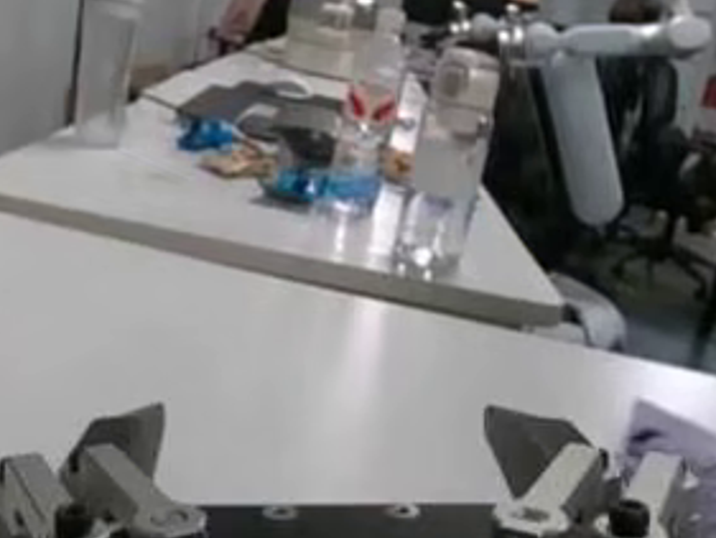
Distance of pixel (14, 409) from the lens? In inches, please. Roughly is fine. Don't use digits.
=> Seventeen inches.
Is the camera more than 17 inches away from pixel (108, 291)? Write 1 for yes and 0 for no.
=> 1
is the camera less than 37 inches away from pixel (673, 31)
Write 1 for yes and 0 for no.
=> 0
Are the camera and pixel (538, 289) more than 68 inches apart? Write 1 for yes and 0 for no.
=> 0
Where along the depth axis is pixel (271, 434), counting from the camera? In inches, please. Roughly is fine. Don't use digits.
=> Eighteen inches.
